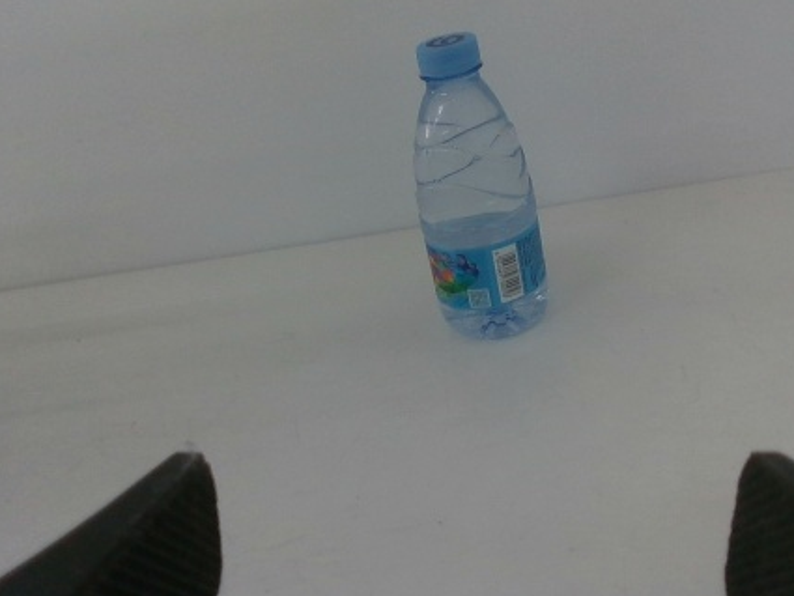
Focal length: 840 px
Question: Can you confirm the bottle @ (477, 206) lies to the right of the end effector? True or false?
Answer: True.

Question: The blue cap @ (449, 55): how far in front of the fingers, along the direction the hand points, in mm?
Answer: About 342 mm.

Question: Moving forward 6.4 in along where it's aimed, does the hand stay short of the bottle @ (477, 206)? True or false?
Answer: True.

